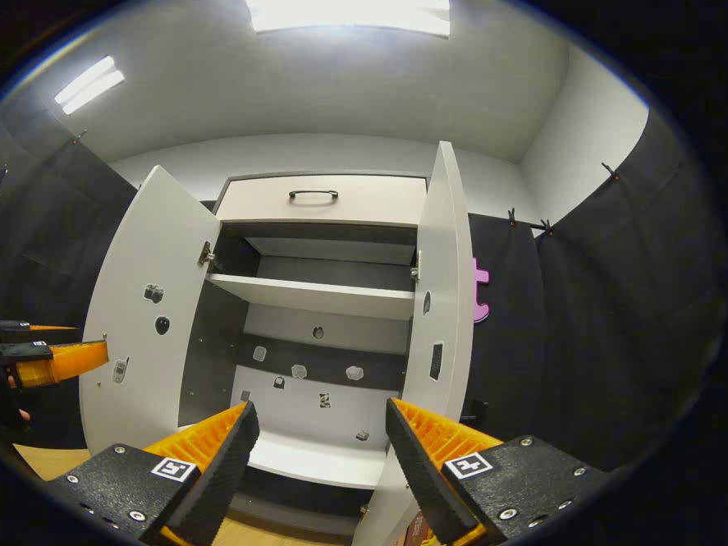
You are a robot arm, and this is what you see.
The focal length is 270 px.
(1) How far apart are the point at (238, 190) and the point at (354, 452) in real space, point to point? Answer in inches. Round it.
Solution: approximately 33 inches
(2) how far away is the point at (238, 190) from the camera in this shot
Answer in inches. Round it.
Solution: approximately 24 inches
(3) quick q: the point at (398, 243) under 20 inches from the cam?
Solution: no
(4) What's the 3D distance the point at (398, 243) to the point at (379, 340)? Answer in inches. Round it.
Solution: approximately 13 inches
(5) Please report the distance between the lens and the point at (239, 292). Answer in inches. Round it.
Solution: approximately 25 inches
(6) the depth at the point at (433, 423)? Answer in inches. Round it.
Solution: approximately 4 inches
